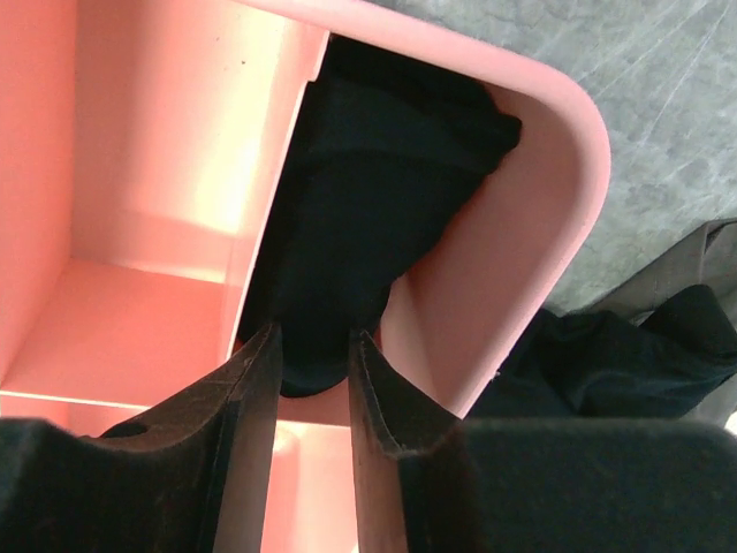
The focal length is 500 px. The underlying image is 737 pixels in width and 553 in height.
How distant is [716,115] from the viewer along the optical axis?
197 millimetres

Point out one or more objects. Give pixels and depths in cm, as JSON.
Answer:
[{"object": "pink tray", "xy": [539, 220], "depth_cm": 11.8}, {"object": "underwear", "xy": [377, 220], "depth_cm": 13.2}]

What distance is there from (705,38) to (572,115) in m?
0.12

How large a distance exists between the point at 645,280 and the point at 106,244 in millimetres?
231

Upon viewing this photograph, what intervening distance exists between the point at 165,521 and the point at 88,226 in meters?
0.15

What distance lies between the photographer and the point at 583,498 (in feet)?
0.10

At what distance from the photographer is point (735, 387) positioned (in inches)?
10.72

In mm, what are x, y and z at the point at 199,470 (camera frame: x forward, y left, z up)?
(59, 20, -23)

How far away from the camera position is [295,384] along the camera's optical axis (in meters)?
0.16

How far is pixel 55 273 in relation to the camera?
0.16 meters

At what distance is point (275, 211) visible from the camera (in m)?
0.13

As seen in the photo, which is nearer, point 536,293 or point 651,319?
point 536,293

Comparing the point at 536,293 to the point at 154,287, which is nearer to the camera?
the point at 536,293

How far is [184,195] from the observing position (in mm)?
175

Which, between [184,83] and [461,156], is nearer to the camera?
[461,156]

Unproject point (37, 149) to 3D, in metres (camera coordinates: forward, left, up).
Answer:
(0.126, 0.089, 0.034)

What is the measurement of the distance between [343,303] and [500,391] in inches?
4.76

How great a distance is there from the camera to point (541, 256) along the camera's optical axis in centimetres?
11.7
